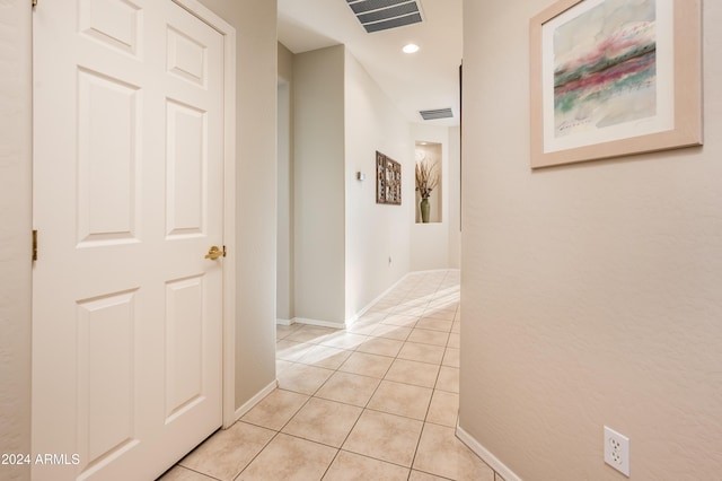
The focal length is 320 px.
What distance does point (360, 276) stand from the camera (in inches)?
151

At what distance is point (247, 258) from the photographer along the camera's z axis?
75.6 inches

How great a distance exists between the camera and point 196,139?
157 centimetres

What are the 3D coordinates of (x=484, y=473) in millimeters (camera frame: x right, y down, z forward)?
(556, 1048, 1442)

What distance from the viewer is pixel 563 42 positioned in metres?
1.13

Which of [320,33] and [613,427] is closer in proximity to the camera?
[613,427]

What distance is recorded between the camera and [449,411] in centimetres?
193

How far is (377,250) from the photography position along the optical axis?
448 cm

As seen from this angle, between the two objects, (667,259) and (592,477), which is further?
(592,477)

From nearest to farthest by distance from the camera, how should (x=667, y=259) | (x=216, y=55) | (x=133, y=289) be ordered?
1. (x=667, y=259)
2. (x=133, y=289)
3. (x=216, y=55)

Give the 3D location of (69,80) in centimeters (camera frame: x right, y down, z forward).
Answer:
(-97, -53, 107)

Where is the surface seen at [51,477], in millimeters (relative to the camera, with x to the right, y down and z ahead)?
(-1008, 769, 1044)

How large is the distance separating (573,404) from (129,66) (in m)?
2.07

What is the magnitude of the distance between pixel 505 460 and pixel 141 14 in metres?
2.41

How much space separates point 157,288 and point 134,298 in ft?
0.33

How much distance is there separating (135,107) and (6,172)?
505mm

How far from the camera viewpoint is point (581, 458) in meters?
1.10

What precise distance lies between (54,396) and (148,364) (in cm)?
32

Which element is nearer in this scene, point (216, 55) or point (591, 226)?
point (591, 226)

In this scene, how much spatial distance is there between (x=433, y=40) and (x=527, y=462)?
11.4ft

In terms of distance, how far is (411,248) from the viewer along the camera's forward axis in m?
6.52

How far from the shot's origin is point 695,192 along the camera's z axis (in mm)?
828

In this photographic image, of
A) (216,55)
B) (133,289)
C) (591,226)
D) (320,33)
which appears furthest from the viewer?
(320,33)
